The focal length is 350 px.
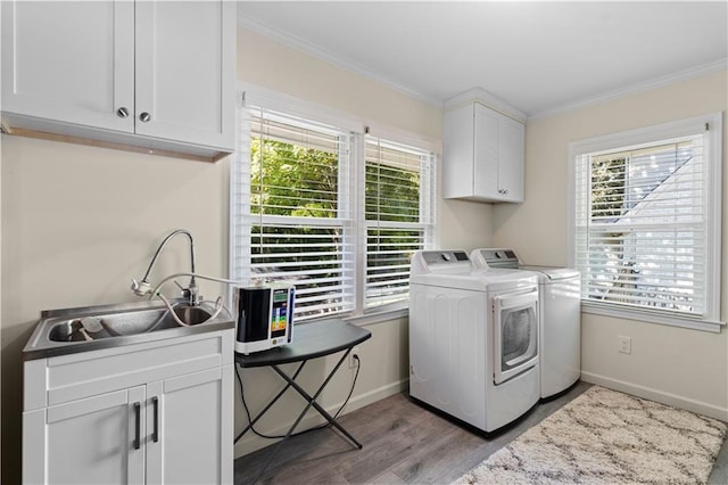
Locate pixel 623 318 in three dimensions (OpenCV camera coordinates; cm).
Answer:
(217, 63, 290)

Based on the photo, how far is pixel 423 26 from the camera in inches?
81.1

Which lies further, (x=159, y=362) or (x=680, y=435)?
(x=680, y=435)

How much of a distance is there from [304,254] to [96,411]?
1324mm

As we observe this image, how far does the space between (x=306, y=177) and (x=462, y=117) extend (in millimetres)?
1556

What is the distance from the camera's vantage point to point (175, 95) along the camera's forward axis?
1.50 metres

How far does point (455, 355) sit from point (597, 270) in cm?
169

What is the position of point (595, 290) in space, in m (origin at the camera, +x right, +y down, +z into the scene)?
(2.06, 0.43, 3.08)

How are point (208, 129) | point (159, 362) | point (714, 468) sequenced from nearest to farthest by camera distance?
point (159, 362) → point (208, 129) → point (714, 468)

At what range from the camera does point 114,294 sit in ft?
5.35

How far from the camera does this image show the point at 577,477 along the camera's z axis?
1.86m

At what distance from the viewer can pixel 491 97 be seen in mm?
3039

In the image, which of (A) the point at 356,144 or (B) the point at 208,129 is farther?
(A) the point at 356,144

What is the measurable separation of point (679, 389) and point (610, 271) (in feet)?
3.21

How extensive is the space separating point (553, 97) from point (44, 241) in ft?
11.9

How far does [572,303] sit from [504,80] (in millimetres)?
1925

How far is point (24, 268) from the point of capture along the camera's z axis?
4.74 feet

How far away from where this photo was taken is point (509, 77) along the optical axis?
270 cm

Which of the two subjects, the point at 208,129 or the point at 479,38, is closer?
the point at 208,129

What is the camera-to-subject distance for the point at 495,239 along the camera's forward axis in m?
3.76

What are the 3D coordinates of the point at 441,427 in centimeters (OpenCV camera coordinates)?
(53, 125, 234)

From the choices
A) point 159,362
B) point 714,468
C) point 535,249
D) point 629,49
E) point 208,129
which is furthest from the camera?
point 535,249

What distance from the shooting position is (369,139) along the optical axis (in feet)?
8.71
